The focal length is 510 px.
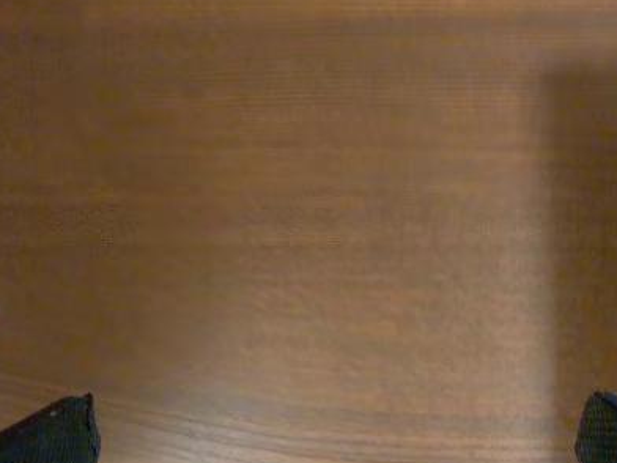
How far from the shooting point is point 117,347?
0.336 meters

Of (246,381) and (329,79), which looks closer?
(329,79)

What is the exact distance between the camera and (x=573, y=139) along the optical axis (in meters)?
0.270

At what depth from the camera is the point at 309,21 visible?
0.288 m

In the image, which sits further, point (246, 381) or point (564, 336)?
point (246, 381)

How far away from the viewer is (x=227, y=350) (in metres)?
0.322

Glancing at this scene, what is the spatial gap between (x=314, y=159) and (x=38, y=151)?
0.571 feet

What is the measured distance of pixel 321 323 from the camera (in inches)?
12.15

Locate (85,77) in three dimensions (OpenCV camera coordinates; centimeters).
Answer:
(-13.3, -9.2, 31.7)

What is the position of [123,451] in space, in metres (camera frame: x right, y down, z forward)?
(-0.123, 0.146, 0.344)

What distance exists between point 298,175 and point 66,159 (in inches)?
5.75

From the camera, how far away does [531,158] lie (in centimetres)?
27.5

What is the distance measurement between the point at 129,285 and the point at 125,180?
0.066 m

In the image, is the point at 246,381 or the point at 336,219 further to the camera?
the point at 246,381

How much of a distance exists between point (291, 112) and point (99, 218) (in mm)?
138

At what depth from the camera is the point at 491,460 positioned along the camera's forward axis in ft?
0.985

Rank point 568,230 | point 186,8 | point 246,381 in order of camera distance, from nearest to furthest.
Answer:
point 568,230 < point 186,8 < point 246,381

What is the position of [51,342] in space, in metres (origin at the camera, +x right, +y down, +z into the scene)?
(-0.168, 0.073, 0.344)

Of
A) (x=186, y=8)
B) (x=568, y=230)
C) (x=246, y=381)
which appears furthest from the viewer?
(x=246, y=381)

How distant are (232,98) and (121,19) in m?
0.081

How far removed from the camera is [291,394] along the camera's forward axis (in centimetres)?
31.8

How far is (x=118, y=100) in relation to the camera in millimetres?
315

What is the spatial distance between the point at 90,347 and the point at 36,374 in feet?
0.148
